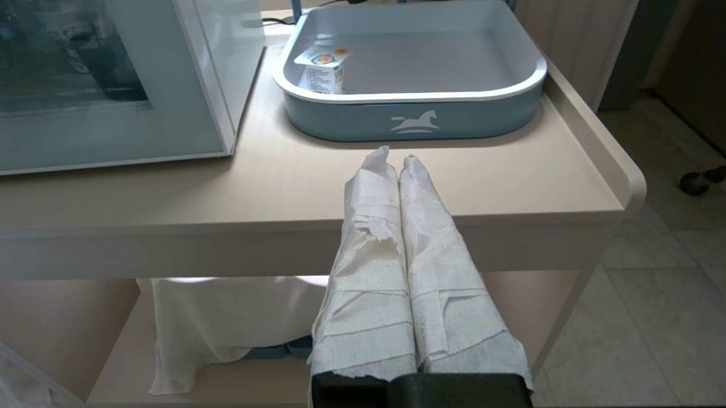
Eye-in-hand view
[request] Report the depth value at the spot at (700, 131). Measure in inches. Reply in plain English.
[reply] The distance from the camera to the spot at (700, 131) is 75.2in.
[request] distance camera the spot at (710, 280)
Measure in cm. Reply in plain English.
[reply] The range from the camera to the spot at (710, 280) is 134.5cm.
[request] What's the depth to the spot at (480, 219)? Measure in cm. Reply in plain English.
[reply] Measured from the camera, the spot at (480, 219) is 39.6cm away.
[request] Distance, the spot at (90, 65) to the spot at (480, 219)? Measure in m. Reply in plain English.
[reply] The spot at (480, 219) lies at a distance from the spot at (90, 65) of about 0.412m.
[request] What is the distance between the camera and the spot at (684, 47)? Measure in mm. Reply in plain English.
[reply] The z-distance from the camera to the spot at (684, 47) is 1974mm.
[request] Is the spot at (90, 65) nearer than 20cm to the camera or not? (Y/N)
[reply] N.
